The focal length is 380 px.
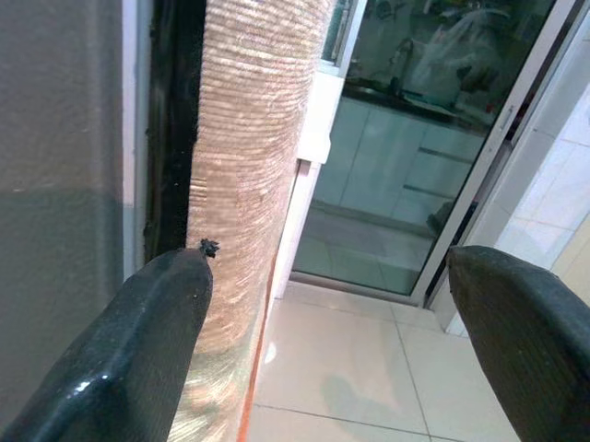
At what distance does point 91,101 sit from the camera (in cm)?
8.2

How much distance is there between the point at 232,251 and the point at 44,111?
59mm

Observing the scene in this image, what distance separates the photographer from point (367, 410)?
1.06 metres

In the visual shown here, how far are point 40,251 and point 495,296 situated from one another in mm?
120

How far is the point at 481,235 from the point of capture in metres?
1.31

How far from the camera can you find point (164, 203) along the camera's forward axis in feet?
0.33

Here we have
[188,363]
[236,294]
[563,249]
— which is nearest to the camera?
[188,363]

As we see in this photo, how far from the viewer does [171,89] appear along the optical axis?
83 mm

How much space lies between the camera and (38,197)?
98 millimetres

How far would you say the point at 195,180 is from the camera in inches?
3.92

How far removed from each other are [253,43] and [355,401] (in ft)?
3.77

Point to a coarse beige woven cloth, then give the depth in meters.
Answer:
[253, 139], 0.098 meters

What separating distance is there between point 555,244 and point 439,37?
30.43 inches

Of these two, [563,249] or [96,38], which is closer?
[96,38]

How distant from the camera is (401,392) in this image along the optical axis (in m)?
1.14

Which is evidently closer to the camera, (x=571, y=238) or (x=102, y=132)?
(x=102, y=132)

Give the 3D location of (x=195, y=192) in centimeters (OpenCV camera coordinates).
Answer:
(-2.7, -0.8, 10.1)

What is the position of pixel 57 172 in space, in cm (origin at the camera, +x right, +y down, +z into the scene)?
(-6.1, -1.3, 9.5)
